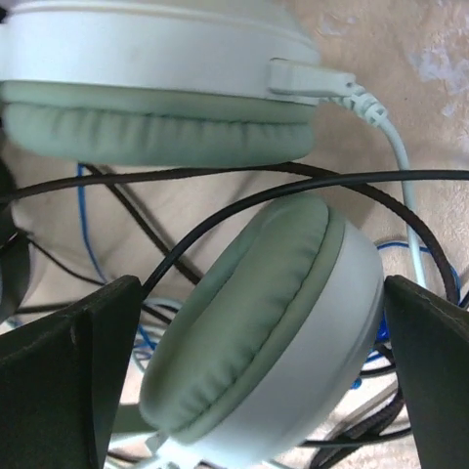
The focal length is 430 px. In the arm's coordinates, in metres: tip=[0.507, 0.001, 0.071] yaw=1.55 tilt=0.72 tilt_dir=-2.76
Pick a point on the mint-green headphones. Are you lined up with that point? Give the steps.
Mint-green headphones: pixel (156, 127)
Spot straight below the gripper: (261, 284)
Error right in the picture ≈ -0.012 m
Error up in the picture ≈ 0.053 m
Picture right, in the arm's axes = (cos(yaw), sin(yaw)) = (cos(1.55), sin(1.55)) = (0.021, 1.000)
Picture up, in the arm's axes = (-sin(yaw), cos(yaw)) = (-1.000, 0.021)
Move = error right × picture right + error up × picture up = -0.012 × (0.021, 1.000) + 0.053 × (-1.000, 0.021) = (-0.053, -0.011) m
Goal = tip + move = (0.507, 0.001) + (-0.053, -0.011) = (0.454, -0.010) m
Length of the move = √((-0.053)² + (-0.011)²) = 0.054 m
Lined up (within 0.02 m)? 0.054 ≥ 0.02, so no
